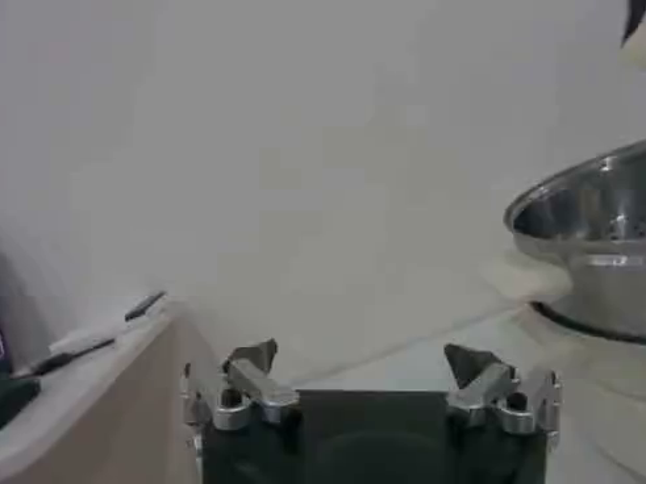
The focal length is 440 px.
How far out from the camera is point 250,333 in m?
0.725

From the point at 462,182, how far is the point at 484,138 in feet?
0.228

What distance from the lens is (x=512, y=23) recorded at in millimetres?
580

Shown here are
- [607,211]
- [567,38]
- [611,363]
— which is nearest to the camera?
[611,363]

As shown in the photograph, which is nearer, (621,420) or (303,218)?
(621,420)

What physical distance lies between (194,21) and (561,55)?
0.516 m

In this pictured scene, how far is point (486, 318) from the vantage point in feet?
2.244

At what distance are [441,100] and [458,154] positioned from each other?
82 millimetres

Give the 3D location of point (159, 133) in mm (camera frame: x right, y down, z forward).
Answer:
(-243, -162, 658)

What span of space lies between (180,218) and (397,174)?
343 mm

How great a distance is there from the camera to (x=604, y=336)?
0.295 meters

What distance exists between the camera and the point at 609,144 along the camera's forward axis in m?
0.609

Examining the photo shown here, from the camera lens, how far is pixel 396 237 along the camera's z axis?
0.672m

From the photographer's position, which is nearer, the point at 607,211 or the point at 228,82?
the point at 607,211

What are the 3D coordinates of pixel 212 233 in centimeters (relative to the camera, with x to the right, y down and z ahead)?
(-17.3, -1.3, 69.0)

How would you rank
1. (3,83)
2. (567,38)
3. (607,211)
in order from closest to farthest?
(607,211) < (567,38) < (3,83)

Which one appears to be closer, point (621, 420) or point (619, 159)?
point (621, 420)

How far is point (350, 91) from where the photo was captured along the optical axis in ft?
2.048

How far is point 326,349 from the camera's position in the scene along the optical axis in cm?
72.5

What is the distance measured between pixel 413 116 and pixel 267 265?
1.044 ft

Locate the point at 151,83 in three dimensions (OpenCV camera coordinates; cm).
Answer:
(-24.9, -23.2, 64.2)

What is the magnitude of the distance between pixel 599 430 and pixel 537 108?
436 mm

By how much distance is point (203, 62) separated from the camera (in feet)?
2.068
